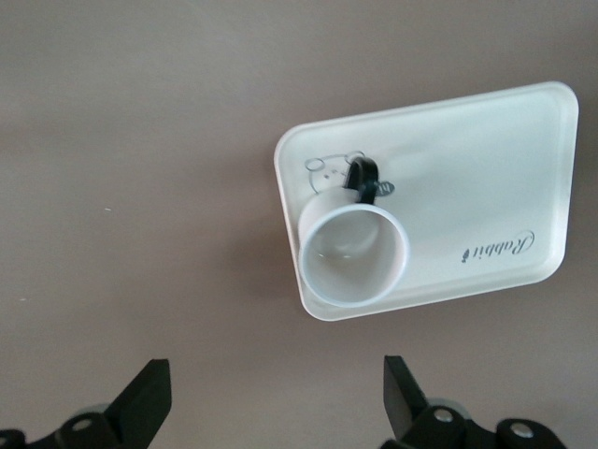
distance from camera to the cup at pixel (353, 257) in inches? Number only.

15.6

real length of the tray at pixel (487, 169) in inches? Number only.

12.4

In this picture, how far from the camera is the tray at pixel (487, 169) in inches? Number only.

15.0

